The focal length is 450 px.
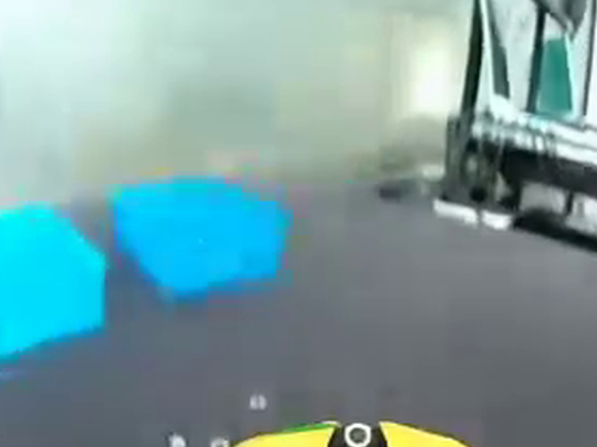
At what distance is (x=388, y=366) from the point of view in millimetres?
298

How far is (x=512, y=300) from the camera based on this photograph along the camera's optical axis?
398 millimetres

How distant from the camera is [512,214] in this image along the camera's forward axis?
0.624 m

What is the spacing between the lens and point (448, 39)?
1168 mm

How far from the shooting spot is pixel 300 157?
915 millimetres

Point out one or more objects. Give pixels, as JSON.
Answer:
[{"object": "small silver nut", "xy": [356, 435]}]

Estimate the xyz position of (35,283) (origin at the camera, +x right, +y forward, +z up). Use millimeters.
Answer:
(-175, 262, -37)

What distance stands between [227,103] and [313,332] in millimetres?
522

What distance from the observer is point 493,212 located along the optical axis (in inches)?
25.07

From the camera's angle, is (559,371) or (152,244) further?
(152,244)

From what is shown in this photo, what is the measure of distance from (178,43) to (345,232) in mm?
392

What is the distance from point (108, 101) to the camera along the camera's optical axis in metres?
0.608

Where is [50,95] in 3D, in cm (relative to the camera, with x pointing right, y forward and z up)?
(-34.6, 54.3, 17.6)

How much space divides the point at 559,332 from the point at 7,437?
41.8cm

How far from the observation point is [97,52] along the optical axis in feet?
1.876

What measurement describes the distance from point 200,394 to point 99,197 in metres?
0.471

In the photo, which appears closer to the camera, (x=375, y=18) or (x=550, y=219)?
(x=550, y=219)

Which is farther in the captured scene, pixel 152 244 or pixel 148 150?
pixel 148 150
